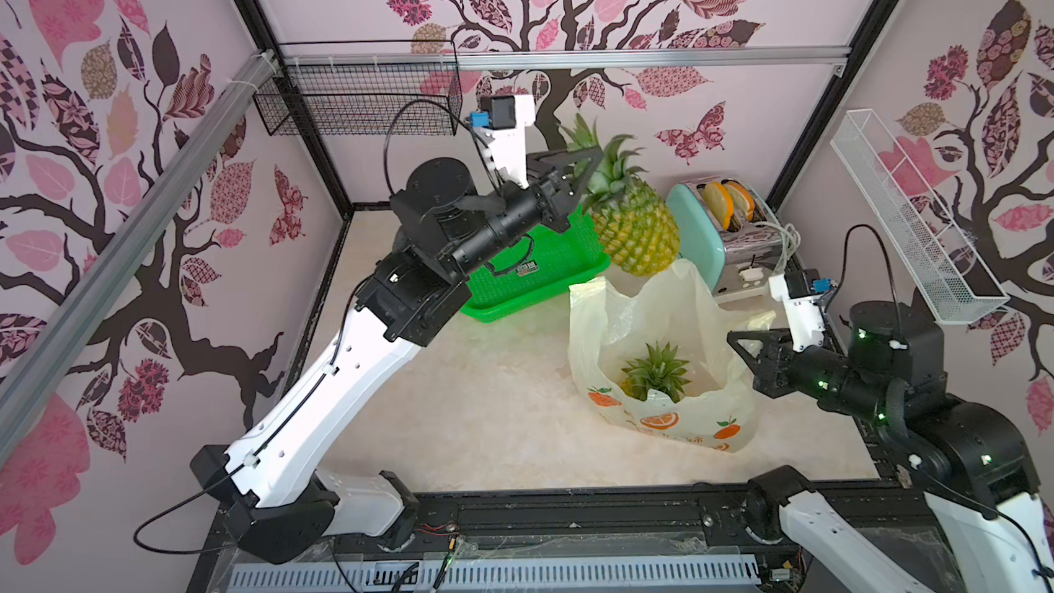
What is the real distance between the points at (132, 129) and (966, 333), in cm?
129.3
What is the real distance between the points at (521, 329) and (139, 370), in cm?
64.1
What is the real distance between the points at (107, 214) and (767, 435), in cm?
110.1
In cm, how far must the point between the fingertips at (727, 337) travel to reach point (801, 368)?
11.7
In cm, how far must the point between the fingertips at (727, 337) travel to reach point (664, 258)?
15.6
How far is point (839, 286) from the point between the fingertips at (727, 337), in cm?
16.0
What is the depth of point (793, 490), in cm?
64.8
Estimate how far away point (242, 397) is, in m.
0.846
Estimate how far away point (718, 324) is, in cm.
99.6
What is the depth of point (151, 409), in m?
0.653
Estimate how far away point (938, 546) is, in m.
0.725
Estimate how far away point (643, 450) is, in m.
0.830
